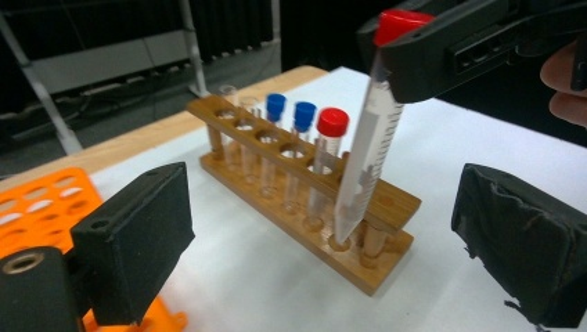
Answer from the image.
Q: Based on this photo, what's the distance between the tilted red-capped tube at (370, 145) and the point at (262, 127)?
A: 5.9 in
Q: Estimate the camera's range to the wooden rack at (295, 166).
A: 9.1 in
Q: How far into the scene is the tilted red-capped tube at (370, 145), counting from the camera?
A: 5.5 in
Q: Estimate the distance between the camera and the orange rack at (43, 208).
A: 9.8 in
